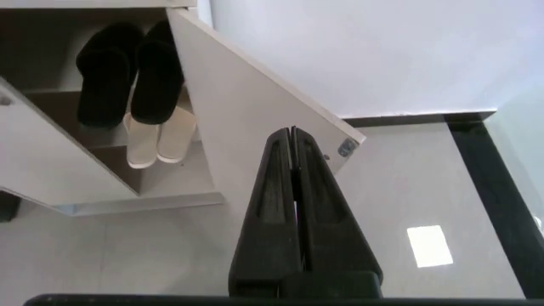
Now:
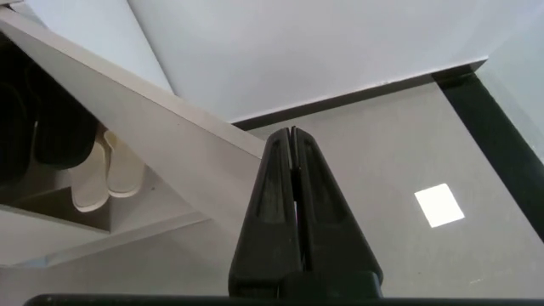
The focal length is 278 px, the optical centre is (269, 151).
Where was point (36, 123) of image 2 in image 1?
[133, 86]
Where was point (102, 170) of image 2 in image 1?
[155, 137]
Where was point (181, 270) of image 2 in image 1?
[191, 243]
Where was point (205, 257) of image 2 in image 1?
[214, 235]
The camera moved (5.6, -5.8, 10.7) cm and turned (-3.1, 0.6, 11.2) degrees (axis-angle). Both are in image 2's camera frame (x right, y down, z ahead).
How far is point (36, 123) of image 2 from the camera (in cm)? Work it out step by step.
Same point in image 1: (133, 86)
Lens distortion: small
Without the rotation = (133, 86) rotated by (3.1, -0.6, -11.2) degrees = (116, 98)
Parallax in x = 116 − 36 = 80 px
Pixels from centre = 116 − 269 = -153 px
Depth = (focal length × move right − pixels from centre × move ahead) ÷ parallax = (278 × 5.6 − (-153) × 10.7) ÷ 80 = (1556.8 − (-1637.1)) ÷ 80 = 3193.9 ÷ 80 = 39.9 cm
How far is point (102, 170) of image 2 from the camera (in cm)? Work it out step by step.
Same point in image 1: (155, 137)
Lens distortion: small
Without the rotation = (155, 137) rotated by (3.1, -0.6, -11.2) degrees = (149, 145)
Parallax in x = 149 − 102 = 47 px
Pixels from centre = 149 − 269 = -120 px
Depth = (focal length × move right − pixels from centre × move ahead) ÷ parallax = (278 × 5.6 − (-120) × 10.7) ÷ 47 = (1556.8 − (-1284)) ÷ 47 = 2840.8 ÷ 47 = 60.4 cm
